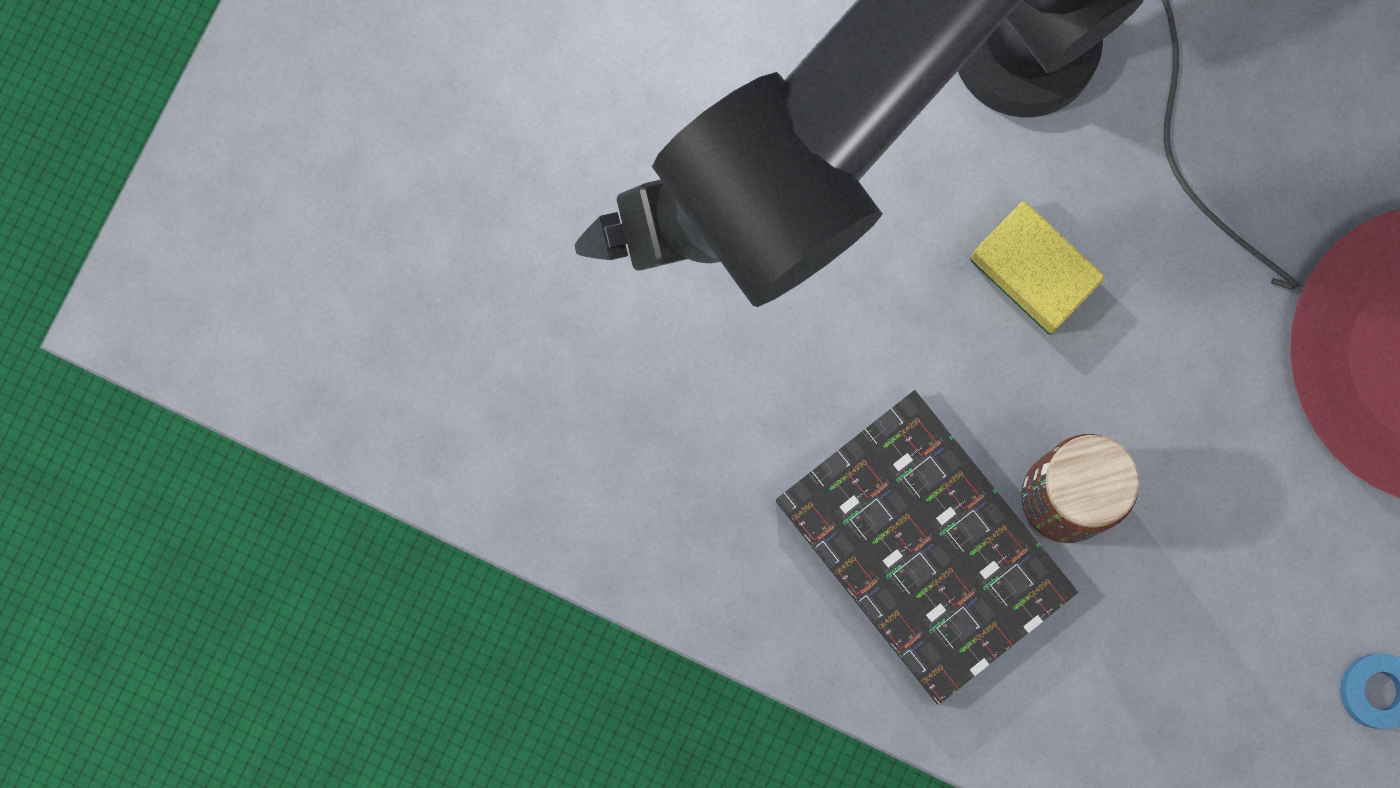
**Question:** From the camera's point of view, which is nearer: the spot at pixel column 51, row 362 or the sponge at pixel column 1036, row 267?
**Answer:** The sponge at pixel column 1036, row 267 is nearer.

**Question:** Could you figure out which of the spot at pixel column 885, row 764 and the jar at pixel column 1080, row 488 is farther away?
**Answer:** The spot at pixel column 885, row 764 is the farther one.

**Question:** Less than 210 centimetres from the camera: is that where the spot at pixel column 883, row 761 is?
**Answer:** no

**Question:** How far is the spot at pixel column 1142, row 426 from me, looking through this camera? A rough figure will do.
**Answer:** 207 centimetres from the camera.

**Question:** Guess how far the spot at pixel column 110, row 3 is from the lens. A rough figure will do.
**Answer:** Depth: 306 centimetres.

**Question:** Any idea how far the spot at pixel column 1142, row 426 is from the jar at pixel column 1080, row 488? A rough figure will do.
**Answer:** About 17 centimetres, straight-line.

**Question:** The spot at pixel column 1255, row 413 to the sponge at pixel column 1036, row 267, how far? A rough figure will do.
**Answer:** Estimated: 23 centimetres.

